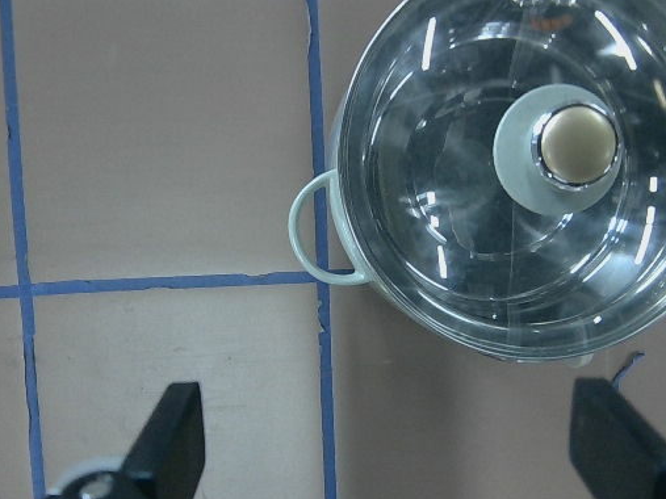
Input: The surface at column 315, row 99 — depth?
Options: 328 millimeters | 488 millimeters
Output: 488 millimeters
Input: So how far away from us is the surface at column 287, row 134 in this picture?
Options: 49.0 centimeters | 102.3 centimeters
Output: 49.0 centimeters
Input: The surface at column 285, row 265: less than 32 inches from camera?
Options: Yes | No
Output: Yes
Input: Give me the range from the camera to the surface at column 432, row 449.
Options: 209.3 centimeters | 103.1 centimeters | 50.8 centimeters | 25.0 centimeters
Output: 50.8 centimeters
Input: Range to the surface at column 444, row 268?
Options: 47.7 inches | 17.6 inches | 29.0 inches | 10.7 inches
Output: 17.6 inches
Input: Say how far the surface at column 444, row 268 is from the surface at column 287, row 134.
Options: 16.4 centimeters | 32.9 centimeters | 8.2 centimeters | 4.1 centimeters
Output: 16.4 centimeters
